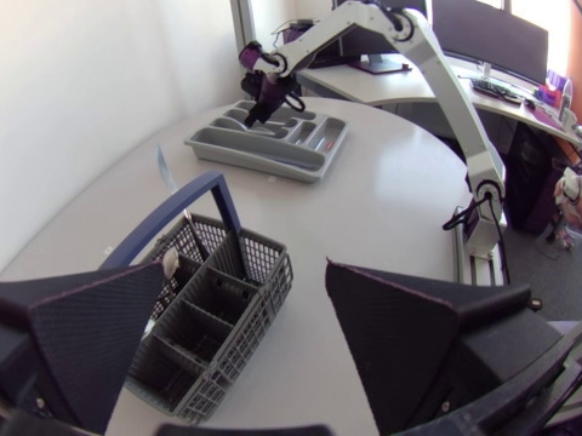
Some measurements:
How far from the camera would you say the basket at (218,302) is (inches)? 13.2 in
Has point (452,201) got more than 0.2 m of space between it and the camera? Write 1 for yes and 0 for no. 1
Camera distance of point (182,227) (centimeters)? 34.6 cm
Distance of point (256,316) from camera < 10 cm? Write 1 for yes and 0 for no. 0
